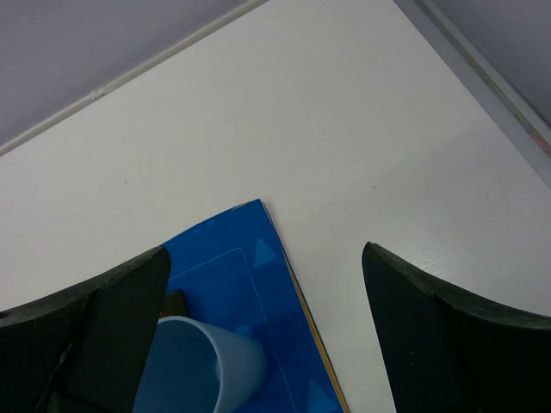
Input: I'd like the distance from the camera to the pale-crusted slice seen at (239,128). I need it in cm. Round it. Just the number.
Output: Not found.
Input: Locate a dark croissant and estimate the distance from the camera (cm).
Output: Not in frame.
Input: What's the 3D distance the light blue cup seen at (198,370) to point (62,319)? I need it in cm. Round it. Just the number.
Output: 27
